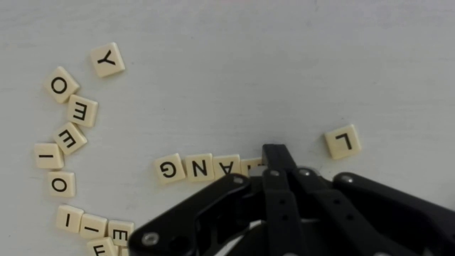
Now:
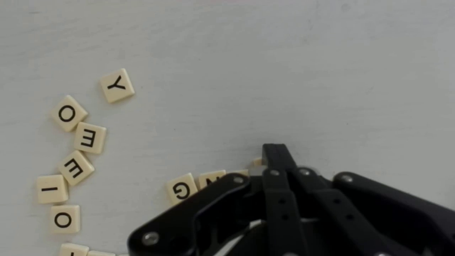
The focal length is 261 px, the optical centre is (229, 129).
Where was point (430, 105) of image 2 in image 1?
[437, 107]
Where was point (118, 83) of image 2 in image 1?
[108, 58]
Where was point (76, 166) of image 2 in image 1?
[69, 137]
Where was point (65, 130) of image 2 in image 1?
[58, 102]
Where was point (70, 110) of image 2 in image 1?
[62, 82]
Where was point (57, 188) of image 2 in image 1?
[53, 156]
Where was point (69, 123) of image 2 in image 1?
[62, 95]
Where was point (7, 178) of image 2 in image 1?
[8, 142]
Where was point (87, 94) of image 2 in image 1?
[78, 66]
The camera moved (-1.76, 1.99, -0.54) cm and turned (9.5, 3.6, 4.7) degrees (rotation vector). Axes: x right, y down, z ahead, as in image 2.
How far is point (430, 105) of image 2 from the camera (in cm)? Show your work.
In image 1: (437, 107)
Lens distortion: small
Corrected for the turn = (437, 107) rotated by (-9.5, -3.6, -4.7) degrees = (410, 135)
Disparity in y = 135 - 105 = 30 px
Pixels from centre = 135 - 129 = 6 px
Depth = (focal length * move down - pixels from centre * move ahead) / disparity = (261 * 1.99 - 6 * (-0.54)) / 30 = (519.39 - (-3.24)) / 30 = 522.63 / 30 = 17.4 cm
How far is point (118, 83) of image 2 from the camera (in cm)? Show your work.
In image 1: (108, 58)
Lens distortion: small
Corrected for the turn = (108, 58) rotated by (-9.5, -3.6, -4.7) degrees = (87, 112)
Disparity in x = 87 - 118 = -31 px
Pixels from centre = 87 - 229 = -142 px
Depth = (focal length * move right - pixels from centre * move ahead) / disparity = (261 * (-1.76) - (-142) * (-0.54)) / (-31) = (-459.36 - 76.68) / (-31) = -536.04 / (-31) = 17.3 cm
